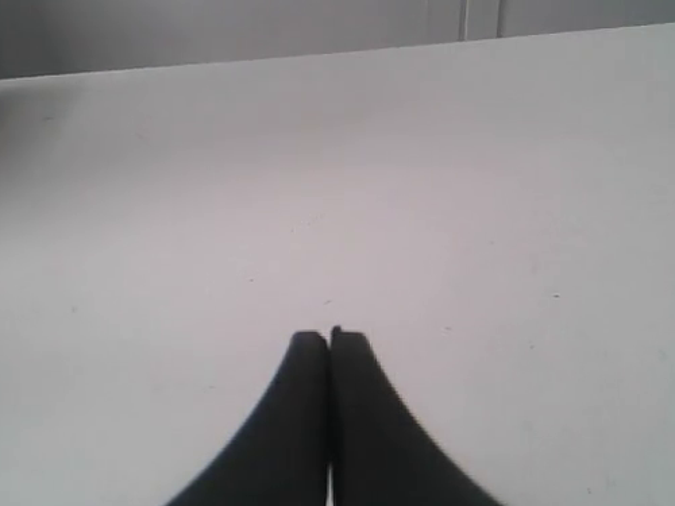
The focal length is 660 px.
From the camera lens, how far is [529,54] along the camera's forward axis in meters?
0.683

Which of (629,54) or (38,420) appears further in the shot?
(629,54)

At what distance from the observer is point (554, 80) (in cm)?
63.8

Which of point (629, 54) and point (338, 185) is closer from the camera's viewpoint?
point (338, 185)

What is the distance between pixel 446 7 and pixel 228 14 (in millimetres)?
370

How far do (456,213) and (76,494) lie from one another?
0.296 metres

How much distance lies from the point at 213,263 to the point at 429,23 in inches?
32.88

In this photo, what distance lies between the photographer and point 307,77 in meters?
0.668

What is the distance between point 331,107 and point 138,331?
308 mm

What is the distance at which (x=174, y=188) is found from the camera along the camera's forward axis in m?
0.519

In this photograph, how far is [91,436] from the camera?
0.341m

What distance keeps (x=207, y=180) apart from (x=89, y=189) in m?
0.093

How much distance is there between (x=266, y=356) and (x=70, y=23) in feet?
3.064

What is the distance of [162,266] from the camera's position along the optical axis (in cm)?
44.3

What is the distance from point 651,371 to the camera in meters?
0.359

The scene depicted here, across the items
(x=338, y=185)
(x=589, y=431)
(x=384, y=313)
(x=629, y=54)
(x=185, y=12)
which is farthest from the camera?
(x=185, y=12)

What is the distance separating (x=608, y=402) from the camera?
1.131ft

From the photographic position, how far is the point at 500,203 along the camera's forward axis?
19.09 inches

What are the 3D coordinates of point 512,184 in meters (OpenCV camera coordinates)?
(0.132, -0.052, 0.503)

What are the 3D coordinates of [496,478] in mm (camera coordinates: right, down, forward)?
(72, 102, 315)

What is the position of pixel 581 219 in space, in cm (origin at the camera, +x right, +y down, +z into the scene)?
(16.8, -2.4, 46.5)

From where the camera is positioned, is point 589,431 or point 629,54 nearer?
point 589,431

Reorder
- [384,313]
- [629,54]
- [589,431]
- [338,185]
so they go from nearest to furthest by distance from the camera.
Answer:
[589,431] → [384,313] → [338,185] → [629,54]
